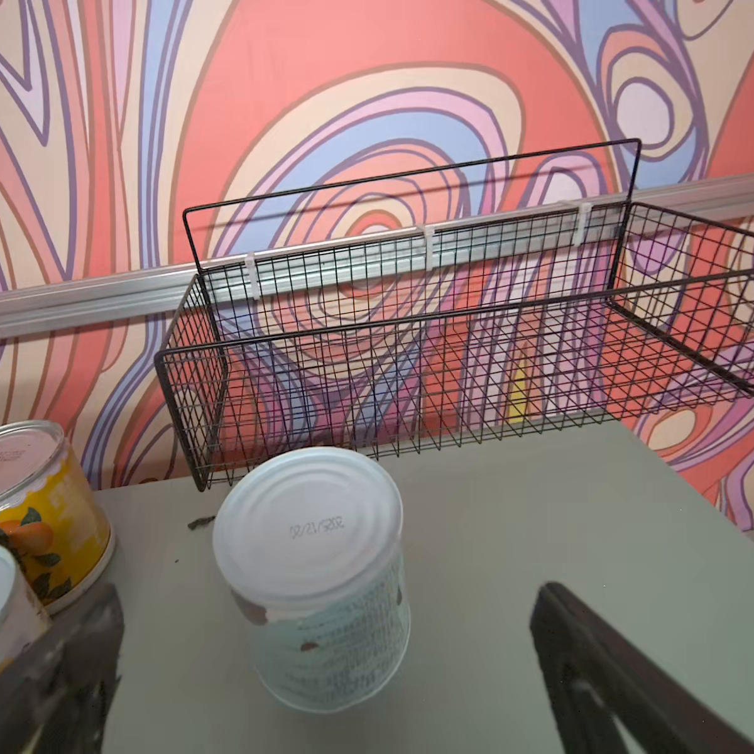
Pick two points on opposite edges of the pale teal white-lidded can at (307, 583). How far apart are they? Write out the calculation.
Actual size: about 6.0 cm
Opposite edges: (240, 609), (402, 549)
Size in the image = sqrt((402 - 240)^2 + (609 - 549)^2) = 173 px
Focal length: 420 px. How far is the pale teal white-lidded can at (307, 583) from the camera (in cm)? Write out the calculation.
Distance = focal length * actual size / size in the image = 420 * 6.0 / 173 = 14.6 cm
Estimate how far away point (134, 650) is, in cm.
19.7
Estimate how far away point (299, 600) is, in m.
0.138
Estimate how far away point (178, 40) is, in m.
0.318
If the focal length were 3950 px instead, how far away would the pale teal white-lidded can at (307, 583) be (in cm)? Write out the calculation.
Distance = focal length * actual size / size in the image = 3950 * 6.0 / 173 = 137.0 cm
